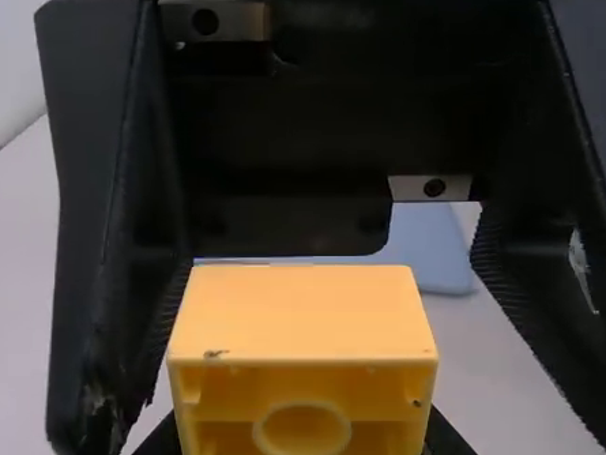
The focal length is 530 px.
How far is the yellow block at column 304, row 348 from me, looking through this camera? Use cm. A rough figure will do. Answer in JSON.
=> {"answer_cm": 6}
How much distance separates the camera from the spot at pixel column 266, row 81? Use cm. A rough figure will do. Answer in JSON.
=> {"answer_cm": 11}
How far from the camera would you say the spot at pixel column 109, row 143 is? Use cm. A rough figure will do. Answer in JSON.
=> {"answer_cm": 8}
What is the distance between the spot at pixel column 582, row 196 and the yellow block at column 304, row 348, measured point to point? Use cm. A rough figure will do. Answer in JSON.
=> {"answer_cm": 5}
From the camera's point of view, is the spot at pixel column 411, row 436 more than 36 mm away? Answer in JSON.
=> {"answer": true}
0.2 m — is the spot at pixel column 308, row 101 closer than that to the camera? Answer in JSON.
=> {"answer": true}
